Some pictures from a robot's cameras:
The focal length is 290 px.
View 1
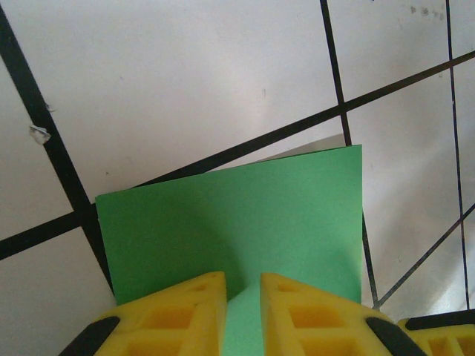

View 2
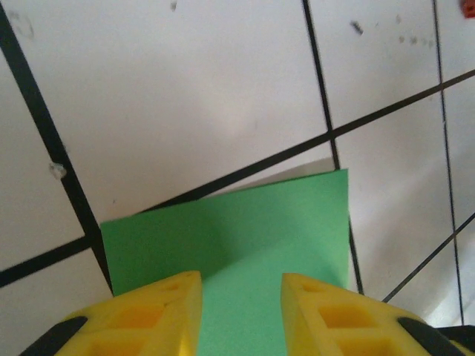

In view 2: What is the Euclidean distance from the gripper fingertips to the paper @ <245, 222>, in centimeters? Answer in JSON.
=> {"result_cm": 2.3}
